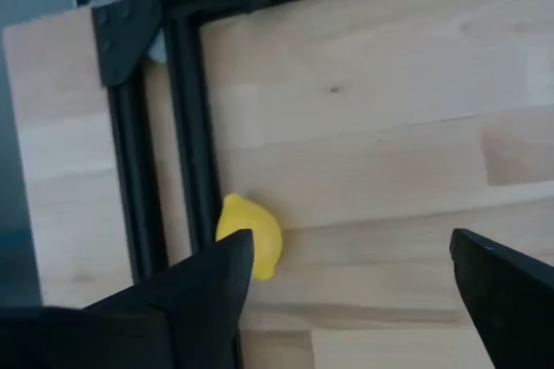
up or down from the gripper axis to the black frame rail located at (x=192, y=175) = down
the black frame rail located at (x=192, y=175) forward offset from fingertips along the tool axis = 13.8 centimetres
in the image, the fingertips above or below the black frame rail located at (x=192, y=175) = below
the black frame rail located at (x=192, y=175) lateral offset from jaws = 10.0 centimetres left
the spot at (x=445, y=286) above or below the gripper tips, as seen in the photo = below
